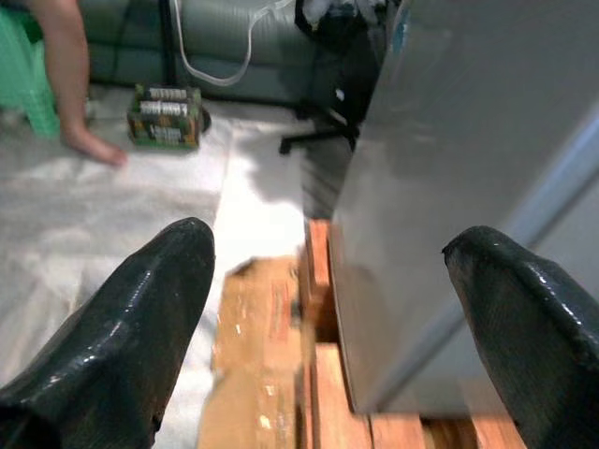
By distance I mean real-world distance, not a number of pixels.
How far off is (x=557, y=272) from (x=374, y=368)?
52.0cm

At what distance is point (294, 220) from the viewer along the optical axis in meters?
1.193

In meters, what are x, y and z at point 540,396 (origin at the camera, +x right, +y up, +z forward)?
(0.044, -0.032, 0.068)

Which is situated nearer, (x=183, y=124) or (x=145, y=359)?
(x=145, y=359)

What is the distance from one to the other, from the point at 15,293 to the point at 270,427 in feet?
2.198

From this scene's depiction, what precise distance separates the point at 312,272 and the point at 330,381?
0.263m

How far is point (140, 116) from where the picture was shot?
4.143ft

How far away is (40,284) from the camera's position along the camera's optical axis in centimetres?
91.2

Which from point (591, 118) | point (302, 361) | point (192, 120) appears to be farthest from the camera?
point (192, 120)

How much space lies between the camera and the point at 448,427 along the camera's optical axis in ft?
2.231

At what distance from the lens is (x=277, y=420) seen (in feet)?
2.536

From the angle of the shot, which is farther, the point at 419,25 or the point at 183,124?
the point at 183,124

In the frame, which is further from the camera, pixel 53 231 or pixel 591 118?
pixel 53 231

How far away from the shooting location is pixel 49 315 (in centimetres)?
86.4

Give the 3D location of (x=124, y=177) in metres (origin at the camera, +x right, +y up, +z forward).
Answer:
(-0.561, 0.135, 1.222)

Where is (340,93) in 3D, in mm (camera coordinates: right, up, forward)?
(114, 348, 1046)

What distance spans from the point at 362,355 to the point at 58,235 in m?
0.874

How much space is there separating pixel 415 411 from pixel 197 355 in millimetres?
476

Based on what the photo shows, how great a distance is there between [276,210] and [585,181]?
98.8cm

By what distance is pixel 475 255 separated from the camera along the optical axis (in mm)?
90

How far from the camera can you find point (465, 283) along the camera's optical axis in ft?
0.311

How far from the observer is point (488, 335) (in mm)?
85

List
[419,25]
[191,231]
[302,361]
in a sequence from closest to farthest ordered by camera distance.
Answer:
[191,231], [419,25], [302,361]
